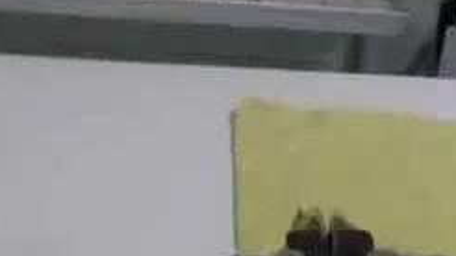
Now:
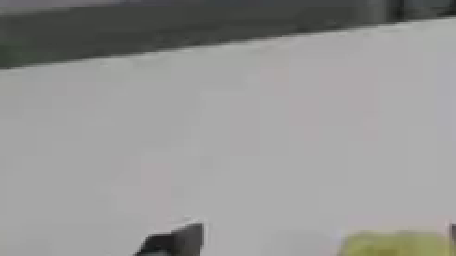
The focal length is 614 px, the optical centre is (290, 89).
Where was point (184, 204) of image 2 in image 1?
[109, 184]
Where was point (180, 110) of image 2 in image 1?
[123, 112]
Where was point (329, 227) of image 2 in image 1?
[221, 217]
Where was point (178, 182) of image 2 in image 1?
[108, 167]
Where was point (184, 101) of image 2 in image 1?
[128, 105]
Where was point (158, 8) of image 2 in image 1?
[129, 29]
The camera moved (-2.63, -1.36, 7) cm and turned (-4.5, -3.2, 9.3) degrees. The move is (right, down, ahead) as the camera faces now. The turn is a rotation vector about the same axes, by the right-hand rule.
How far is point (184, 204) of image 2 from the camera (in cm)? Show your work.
Same point in image 1: (109, 184)
Lens distortion: small
With the camera's turn undone = (109, 184) rotated by (4.5, 3.2, -9.3) degrees = (161, 159)
Parallax in y = 159 - 204 = -45 px
Pixels from centre = 159 - 89 = 70 px
Depth = (focal length × move down - pixels from centre × move ahead) / parallax = (614 × (-1.36) - 70 × 7) / (-45) = (-835.04 - 490) / (-45) = -1325.04 / (-45) = 29.4 cm
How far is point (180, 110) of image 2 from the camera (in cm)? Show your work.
Same point in image 1: (123, 112)
Lens distortion: small
With the camera's turn undone = (123, 112) rotated by (4.5, 3.2, -9.3) degrees = (161, 88)
Parallax in y = 88 - 110 = -22 px
Pixels from centre = 88 - 89 = -1 px
Depth = (focal length × move down - pixels from centre × move ahead) / parallax = (614 × (-1.36) - (-1) × 7) / (-22) = (-835.04 - (-7)) / (-22) = -828.04 / (-22) = 37.6 cm
